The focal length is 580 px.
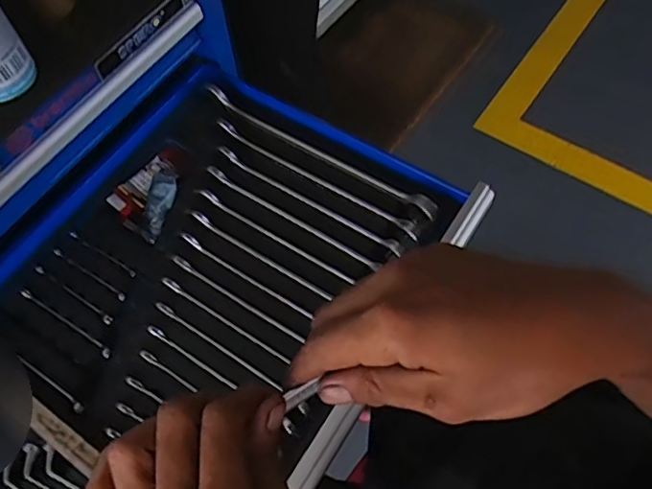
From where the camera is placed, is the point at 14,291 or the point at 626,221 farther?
the point at 626,221

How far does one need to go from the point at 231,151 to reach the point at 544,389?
1.689ft

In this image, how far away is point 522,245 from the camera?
1790 mm

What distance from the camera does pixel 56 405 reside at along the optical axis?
1.874 feet

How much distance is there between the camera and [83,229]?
2.189 ft

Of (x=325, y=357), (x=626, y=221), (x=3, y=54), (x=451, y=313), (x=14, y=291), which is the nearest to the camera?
(x=451, y=313)

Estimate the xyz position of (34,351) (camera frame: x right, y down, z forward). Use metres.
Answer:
(-0.305, 0.112, 0.601)

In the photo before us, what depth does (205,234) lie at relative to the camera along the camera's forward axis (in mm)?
646

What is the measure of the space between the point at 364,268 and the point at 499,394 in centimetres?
37.3

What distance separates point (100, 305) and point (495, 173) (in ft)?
4.349

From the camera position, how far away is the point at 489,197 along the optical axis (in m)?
0.645

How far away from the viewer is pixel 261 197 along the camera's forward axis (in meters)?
0.672

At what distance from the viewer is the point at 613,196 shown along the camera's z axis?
1687 mm

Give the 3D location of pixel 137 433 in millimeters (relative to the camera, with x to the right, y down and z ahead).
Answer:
(-91, 91, 278)

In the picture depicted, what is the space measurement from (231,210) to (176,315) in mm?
137

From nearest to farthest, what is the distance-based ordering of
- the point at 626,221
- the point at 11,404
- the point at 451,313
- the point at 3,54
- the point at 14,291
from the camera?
the point at 451,313
the point at 3,54
the point at 11,404
the point at 14,291
the point at 626,221

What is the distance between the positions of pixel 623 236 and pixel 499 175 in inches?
15.79

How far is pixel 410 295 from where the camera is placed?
256 millimetres

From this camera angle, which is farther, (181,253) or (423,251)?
(181,253)

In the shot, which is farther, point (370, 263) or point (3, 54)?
point (370, 263)

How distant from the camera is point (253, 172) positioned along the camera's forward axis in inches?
27.14

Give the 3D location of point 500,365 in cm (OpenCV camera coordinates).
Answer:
(7.5, 5.2, 24.7)

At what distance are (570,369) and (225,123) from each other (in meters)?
0.549
